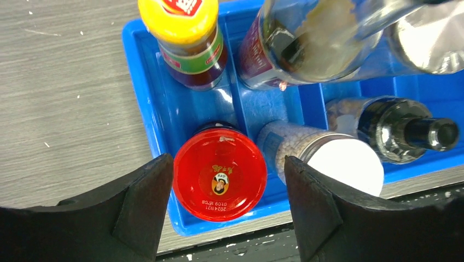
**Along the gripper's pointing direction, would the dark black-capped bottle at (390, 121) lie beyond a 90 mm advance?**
No

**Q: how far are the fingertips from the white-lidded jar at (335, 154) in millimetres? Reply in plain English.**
The white-lidded jar at (335, 154) sits 69 mm from the gripper's fingertips.

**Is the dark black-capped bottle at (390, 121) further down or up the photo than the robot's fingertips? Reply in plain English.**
In the photo, the dark black-capped bottle at (390, 121) appears further up.

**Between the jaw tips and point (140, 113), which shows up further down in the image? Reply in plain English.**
The jaw tips are further down in the image.

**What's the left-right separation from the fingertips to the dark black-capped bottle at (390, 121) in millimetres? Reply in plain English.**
The lateral shift required before the jaws line up with the dark black-capped bottle at (390, 121) is 136 mm to the right.

